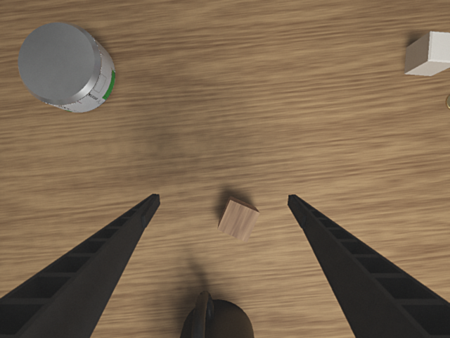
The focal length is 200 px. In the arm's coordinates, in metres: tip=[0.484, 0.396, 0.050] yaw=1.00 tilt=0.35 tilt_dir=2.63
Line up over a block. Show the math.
Block: pixel (238, 219)
Spot straight below the gripper: (225, 188)
Error right in the image ≈ 0.014 m
Error up in the image ≈ -0.027 m
Image right, in the arm's axes = (cos(yaw), sin(yaw)) = (cos(1.00), sin(1.00)) = (0.540, 0.841)
Image up, in the arm's axes = (-sin(yaw), cos(yaw)) = (-0.841, 0.540)
Move = error right * image right + error up * image up = 0.014 * (0.540, 0.841) + (-0.027) * (-0.841, 0.540) = (0.030, -0.003) m
Goal = tip + move = (0.484, 0.396) + (0.030, -0.003) = (0.514, 0.393) m
Length of the move = sqrt(0.030^2 + (-0.003)^2) = 0.030 m
Already lined up (within 0.02 m)? 0.030 >= 0.02, so no
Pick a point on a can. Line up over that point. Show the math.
Can: pixel (66, 67)
Spot straight below the gripper: (225, 188)
Error right in the image ≈ -0.159 m
Error up in the image ≈ 0.121 m
Image right, in the arm's axes = (cos(yaw), sin(yaw)) = (cos(1.00), sin(1.00)) = (0.540, 0.841)
Image up, in the arm's axes = (-sin(yaw), cos(yaw)) = (-0.841, 0.540)
Move = error right * image right + error up * image up = -0.159 * (0.540, 0.841) + 0.121 * (-0.841, 0.540) = (-0.188, -0.068) m
Goal = tip + move = (0.484, 0.396) + (-0.188, -0.068) = (0.296, 0.328) m
Length of the move = sqrt((-0.188)^2 + (-0.068)^2) = 0.200 m
Already lined up (within 0.02 m)? 0.200 >= 0.02, so no
